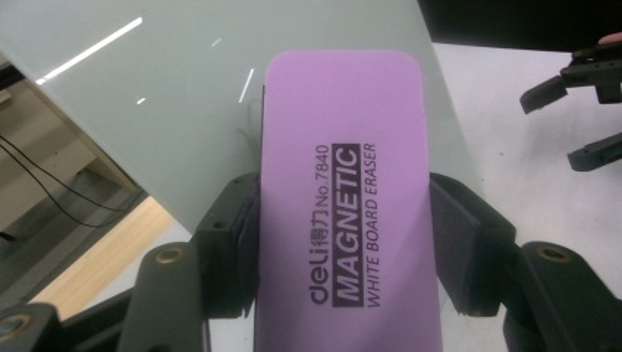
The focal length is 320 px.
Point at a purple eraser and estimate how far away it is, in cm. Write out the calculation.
Position in the image: (348, 297)
Opposite edges: (261, 201), (429, 201)
Size in the image = 429 - 261 = 168 px
Actual size ~ 4.2 cm
Depth = focal length * actual size / size in the image = 320 * 4.2 / 168 = 8.0 cm
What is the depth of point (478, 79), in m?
0.457
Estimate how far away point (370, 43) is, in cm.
19.0
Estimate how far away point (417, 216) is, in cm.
8.0
